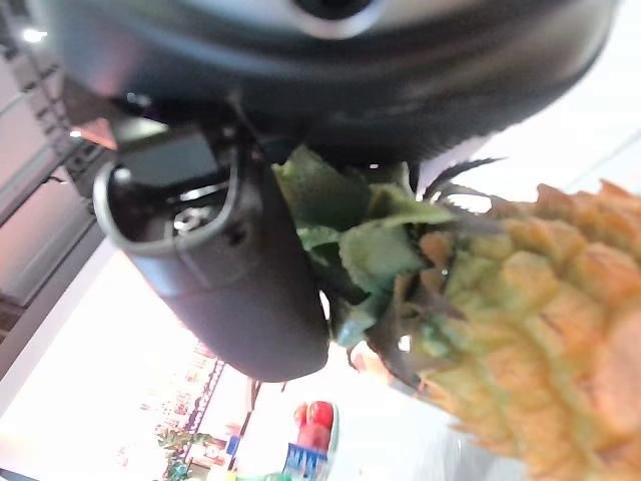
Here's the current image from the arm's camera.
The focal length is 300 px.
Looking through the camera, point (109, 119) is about 2.2 in away.
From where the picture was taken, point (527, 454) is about 2.8 in away.
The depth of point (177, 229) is 2.3 in.
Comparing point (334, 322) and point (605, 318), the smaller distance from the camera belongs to point (605, 318).
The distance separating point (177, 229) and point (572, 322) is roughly 3.4 in.
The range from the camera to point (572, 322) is 2.6 in.
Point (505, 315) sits 2.8 in from the camera.
